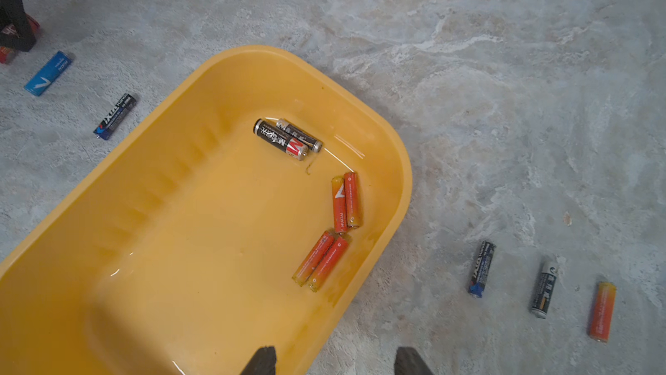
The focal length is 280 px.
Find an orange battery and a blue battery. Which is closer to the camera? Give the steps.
Orange battery: at (309, 264), depth ≈ 22.3 cm
Blue battery: at (58, 63), depth ≈ 26.3 cm
Compare the depths: 22.3 < 26.3
Closer to the camera: orange battery
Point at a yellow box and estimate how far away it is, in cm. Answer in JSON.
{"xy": [127, 310], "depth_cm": 21.3}
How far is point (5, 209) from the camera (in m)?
0.234
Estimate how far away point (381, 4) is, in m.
0.304
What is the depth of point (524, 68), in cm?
29.0
